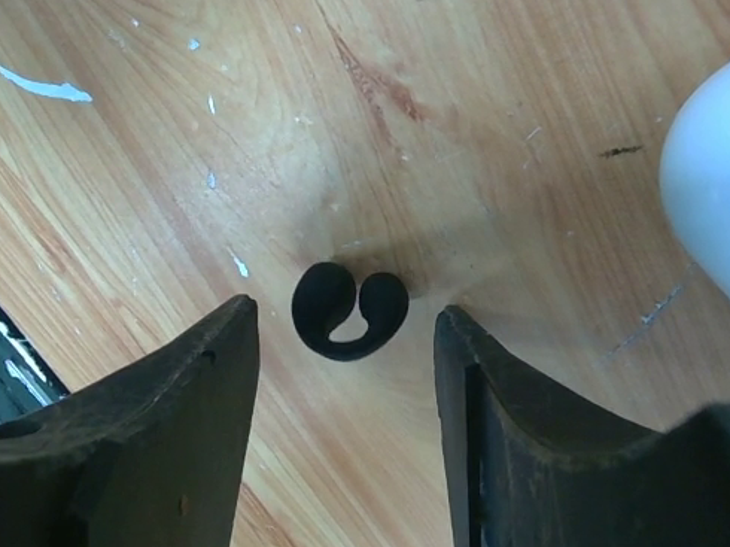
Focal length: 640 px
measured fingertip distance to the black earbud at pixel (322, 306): 0.6 cm
